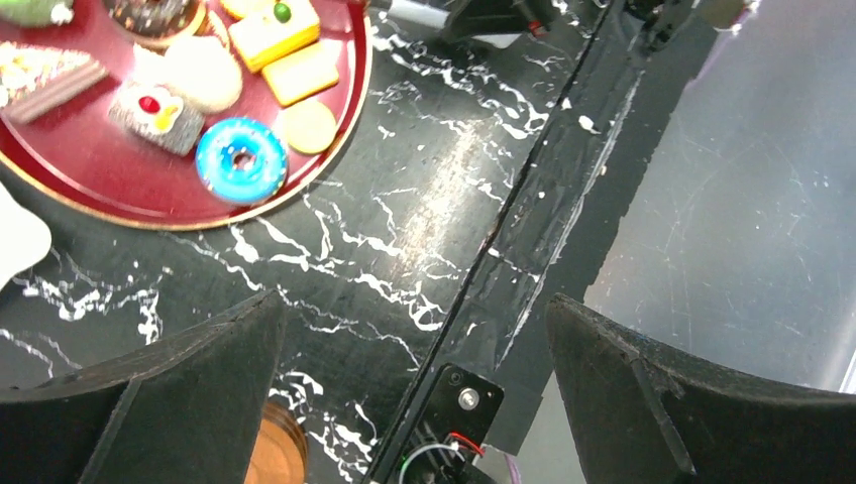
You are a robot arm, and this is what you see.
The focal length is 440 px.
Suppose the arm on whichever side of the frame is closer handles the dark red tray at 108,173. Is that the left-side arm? Yes
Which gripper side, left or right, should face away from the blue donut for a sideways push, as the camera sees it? Right
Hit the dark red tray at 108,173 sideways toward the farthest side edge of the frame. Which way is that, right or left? Right
